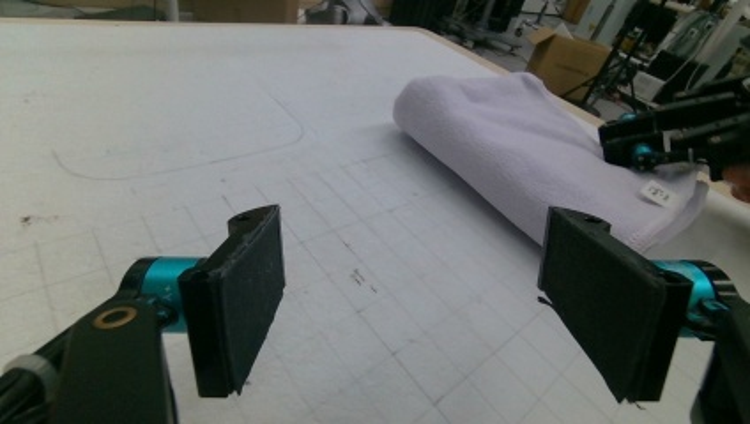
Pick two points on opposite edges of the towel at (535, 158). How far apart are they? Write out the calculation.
Physical size ≈ 19.0 cm
Edges: (407, 85), (671, 236)
Size in pixels = √((671 - 407)² + (236 - 85)²) = 304 px
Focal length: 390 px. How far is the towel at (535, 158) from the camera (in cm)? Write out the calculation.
Distance = focal length · physical size / size in pixels = 390 · 19.0 / 304 = 24.4 cm
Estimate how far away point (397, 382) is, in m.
0.15
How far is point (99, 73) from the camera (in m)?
0.27
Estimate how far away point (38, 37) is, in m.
0.29
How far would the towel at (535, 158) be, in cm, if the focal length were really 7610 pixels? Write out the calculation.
Distance = focal length · physical size / size in pixels = 7610 · 19.0 / 304 = 475.6 cm
